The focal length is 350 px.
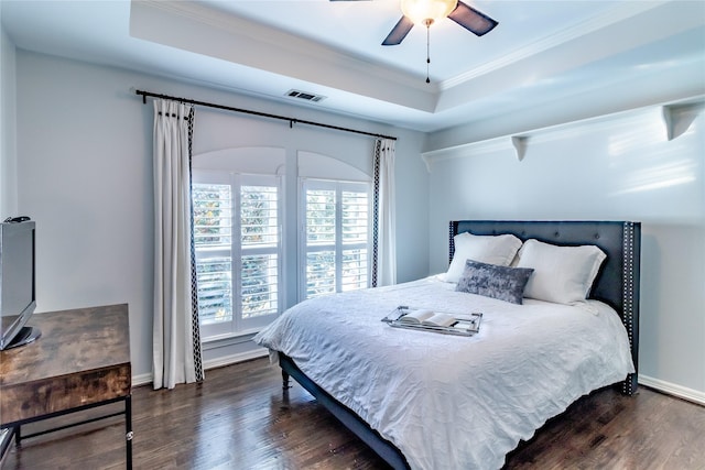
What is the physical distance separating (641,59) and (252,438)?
3.66 metres

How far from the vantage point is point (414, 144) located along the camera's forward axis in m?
4.52

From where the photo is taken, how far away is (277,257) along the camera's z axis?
11.2 feet

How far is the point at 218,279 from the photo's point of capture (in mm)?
3100

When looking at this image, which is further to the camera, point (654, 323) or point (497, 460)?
point (654, 323)

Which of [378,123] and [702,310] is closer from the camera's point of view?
[702,310]

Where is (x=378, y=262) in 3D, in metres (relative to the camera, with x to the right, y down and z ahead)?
(0.31, 0.33, 4.09)

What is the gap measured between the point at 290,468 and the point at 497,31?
3.20 metres

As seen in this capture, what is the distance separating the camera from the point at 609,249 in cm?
275

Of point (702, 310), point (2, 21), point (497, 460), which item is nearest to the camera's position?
point (497, 460)

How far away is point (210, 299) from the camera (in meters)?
3.07

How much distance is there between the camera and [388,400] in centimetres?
163

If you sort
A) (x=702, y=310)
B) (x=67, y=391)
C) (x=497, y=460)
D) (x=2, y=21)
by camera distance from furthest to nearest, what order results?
(x=702, y=310)
(x=2, y=21)
(x=497, y=460)
(x=67, y=391)

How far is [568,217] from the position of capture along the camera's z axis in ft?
10.6

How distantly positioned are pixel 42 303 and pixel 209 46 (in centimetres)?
218

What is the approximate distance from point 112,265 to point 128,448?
1674mm

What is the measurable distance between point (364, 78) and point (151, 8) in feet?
5.59

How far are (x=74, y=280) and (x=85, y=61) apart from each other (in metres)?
1.61

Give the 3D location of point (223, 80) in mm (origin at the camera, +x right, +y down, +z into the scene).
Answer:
(-1080, -1286, 2889)

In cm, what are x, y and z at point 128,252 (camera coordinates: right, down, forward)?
(-178, 14, 275)

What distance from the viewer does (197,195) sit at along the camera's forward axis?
3.00m

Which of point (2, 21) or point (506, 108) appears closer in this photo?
point (2, 21)

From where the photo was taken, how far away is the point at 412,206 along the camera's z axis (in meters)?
4.52
